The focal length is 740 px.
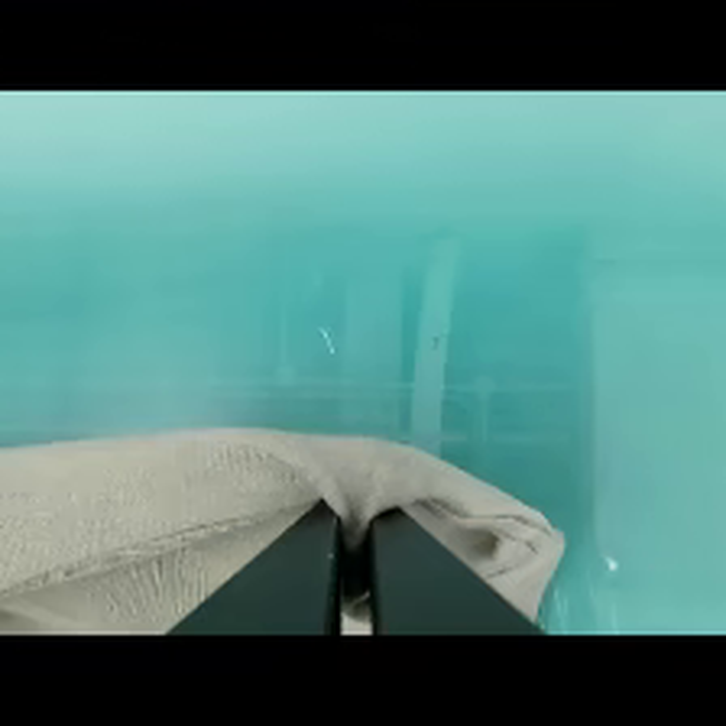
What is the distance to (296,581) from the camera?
12.1 centimetres

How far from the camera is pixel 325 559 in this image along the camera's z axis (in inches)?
5.12

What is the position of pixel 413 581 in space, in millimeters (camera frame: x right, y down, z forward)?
(16, 30, 124)

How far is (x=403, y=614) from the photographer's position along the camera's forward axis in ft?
0.374

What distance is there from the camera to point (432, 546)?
138 millimetres

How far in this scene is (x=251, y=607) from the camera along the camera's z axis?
11.2 cm

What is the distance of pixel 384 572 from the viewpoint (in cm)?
12.9

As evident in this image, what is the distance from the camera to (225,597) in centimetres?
11.5

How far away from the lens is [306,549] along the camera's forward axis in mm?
135

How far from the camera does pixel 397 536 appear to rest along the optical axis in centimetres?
14.4
